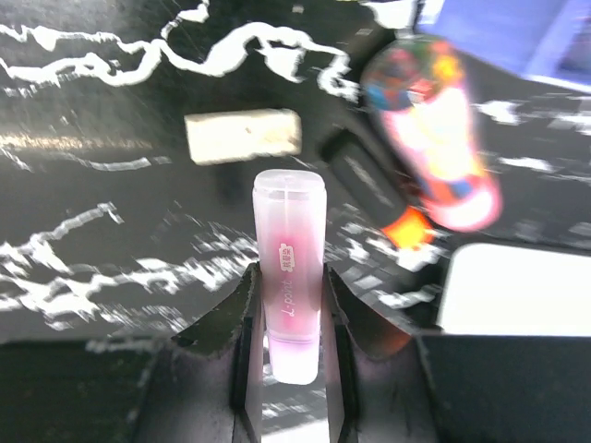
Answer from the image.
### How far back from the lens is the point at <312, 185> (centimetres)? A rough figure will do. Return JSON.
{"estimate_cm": 12}

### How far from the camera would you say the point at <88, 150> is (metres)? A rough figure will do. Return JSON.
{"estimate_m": 0.17}

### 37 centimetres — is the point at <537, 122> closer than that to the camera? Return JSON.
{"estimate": true}

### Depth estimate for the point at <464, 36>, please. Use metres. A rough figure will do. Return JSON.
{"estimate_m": 0.16}

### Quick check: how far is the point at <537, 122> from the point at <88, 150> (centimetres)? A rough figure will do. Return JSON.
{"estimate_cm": 29}

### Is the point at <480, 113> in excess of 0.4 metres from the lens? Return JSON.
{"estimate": false}

